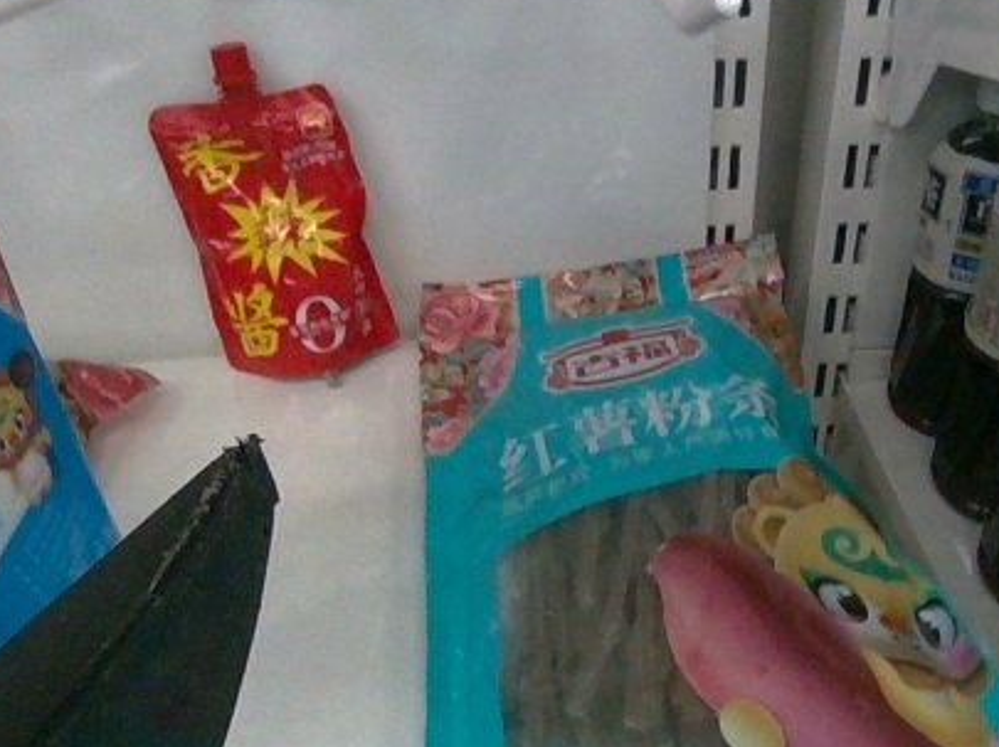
Question: Find the offset of the teal sweet-potato pouch at (723, 607) from the fingertip point, expressed in the gripper frame. Tell me briefly.
Answer: Roughly 4.0 cm right, 20.0 cm down and 15.2 cm forward.

